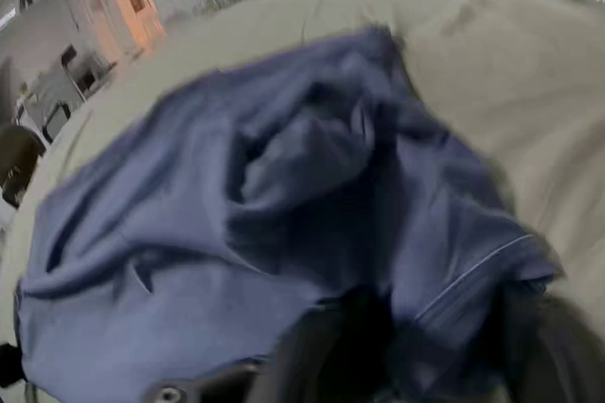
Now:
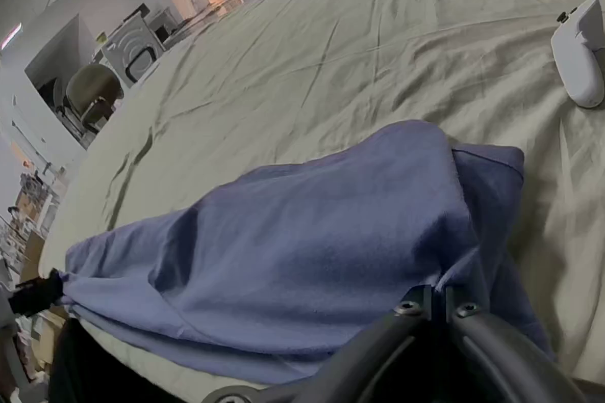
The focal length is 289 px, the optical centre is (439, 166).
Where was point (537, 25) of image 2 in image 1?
[598, 110]
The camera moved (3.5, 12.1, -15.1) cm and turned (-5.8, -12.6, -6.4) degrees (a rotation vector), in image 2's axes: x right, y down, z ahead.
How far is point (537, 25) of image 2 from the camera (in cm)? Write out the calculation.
In image 1: (598, 110)
Lens distortion: too large to triangulate
Depth by eye ≈ 29.4 cm
